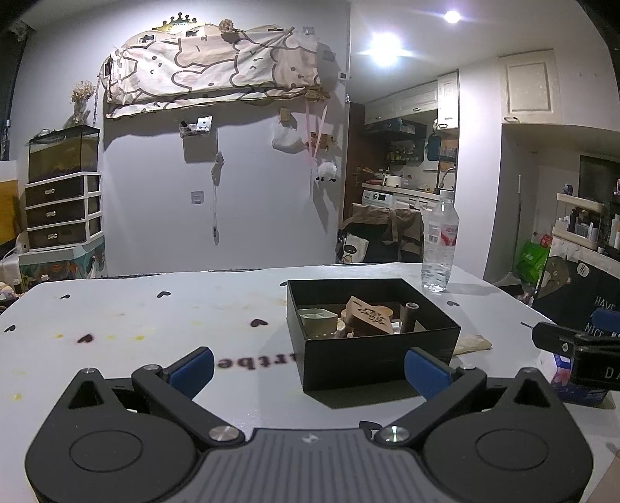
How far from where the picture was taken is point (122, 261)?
1115 millimetres

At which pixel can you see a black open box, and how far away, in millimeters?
[382,361], 302 millimeters

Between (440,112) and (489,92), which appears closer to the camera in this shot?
(489,92)

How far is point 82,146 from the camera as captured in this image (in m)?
0.75

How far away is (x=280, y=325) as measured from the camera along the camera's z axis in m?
0.43

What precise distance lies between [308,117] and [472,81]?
1.33m

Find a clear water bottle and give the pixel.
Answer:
(440, 247)

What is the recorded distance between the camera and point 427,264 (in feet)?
1.94

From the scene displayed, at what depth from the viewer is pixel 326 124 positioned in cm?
113.9

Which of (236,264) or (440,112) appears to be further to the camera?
(440,112)

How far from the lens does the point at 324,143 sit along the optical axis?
1.16 meters

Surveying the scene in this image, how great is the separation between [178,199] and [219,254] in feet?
1.00

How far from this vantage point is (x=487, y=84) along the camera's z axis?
127.0 centimetres

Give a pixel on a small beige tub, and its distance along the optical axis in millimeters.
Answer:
(318, 319), 345 millimeters

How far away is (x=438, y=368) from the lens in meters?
0.10

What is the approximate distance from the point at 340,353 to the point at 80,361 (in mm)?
342

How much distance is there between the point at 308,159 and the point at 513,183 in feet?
4.40

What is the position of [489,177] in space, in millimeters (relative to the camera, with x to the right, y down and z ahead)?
(1137, -663, 1475)

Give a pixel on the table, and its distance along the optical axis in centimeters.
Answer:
(154, 321), 41.3 centimeters

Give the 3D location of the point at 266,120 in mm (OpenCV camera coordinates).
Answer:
(-180, -683, 1073)

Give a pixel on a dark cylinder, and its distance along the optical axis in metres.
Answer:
[408,315], 0.342 metres

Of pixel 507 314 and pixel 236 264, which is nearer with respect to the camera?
pixel 507 314
